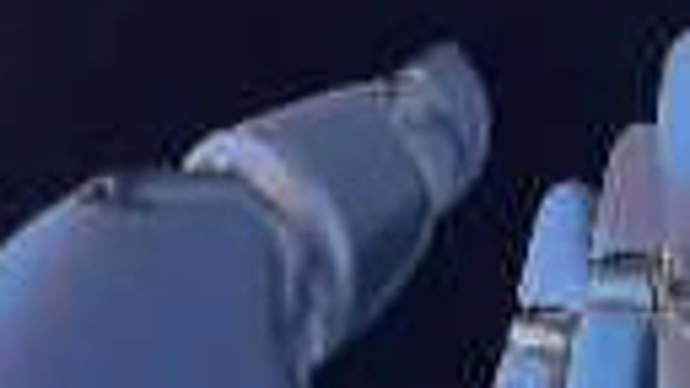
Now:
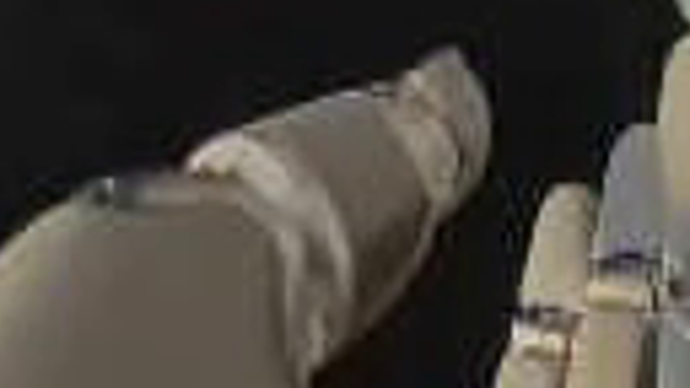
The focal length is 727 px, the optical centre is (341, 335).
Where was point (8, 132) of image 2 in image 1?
[44, 159]
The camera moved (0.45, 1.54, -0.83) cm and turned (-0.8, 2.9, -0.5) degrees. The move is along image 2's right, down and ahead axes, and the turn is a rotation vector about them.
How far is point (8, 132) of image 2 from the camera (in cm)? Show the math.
Match in image 1: (44, 159)
Lens distortion: too large to triangulate
Depth: about 106.0 cm
